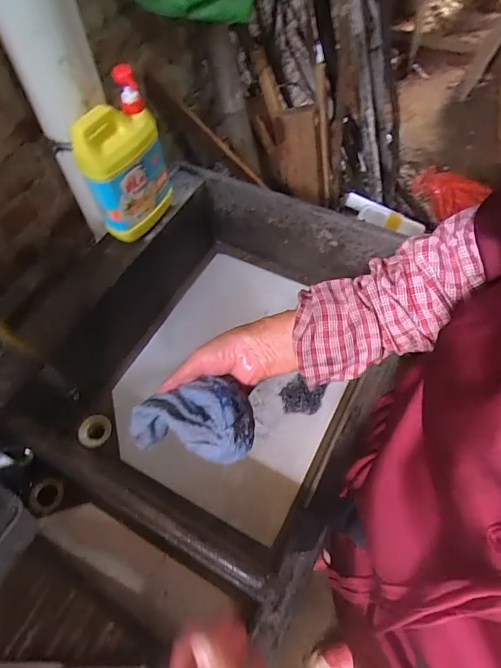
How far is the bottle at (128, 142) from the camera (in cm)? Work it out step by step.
Edges: (119, 64), (131, 242)
Real size ≈ 28.8 cm
Apparent size = √((131 − 119)² + (242 − 64)²) = 178 px
Focal length ≈ 420 px
Distance from the camera = focal length × real size / apparent size = 420 × 28.8 / 178 = 68.0 cm
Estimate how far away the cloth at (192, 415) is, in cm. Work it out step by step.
Edges: (130, 421), (255, 421)
Real size ≈ 11.7 cm
Apparent size = 255 − 130 = 125 px
Distance from the camera = focal length × real size / apparent size = 420 × 11.7 / 125 = 39.3 cm
